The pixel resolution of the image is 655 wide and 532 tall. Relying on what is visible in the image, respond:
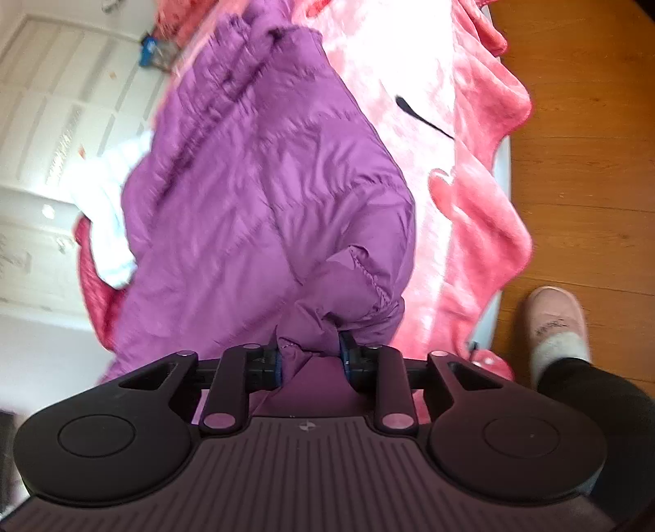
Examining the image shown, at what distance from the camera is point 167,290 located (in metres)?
0.343

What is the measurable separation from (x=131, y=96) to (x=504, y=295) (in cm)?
298.9

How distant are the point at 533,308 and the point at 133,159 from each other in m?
0.942

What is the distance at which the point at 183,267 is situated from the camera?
31.5 cm

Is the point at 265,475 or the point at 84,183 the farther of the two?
the point at 84,183

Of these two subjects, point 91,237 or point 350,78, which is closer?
point 350,78

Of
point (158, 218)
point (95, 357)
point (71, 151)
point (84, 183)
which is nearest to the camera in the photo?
point (158, 218)

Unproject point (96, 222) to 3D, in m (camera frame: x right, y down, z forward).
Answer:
(-0.506, -0.100, 0.548)

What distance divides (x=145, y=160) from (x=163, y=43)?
7.347ft

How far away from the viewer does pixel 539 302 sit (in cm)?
49.0

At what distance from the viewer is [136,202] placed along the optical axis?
491 mm

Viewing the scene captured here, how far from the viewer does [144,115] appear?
215.0 centimetres

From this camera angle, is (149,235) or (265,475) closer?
(265,475)

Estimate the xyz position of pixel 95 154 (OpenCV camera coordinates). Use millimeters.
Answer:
(-1884, -935, 1917)

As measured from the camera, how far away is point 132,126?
209.0 cm

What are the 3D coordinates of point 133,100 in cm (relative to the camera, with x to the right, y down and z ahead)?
(-167.8, -148.0, 204.7)

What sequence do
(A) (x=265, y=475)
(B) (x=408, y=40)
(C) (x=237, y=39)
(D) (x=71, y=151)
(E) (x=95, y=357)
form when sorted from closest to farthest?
1. (A) (x=265, y=475)
2. (B) (x=408, y=40)
3. (C) (x=237, y=39)
4. (D) (x=71, y=151)
5. (E) (x=95, y=357)

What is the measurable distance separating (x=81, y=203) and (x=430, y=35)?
0.754 meters

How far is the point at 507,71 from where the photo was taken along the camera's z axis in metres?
0.333

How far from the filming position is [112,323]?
1.946ft

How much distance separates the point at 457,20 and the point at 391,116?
212mm

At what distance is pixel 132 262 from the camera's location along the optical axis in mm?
586
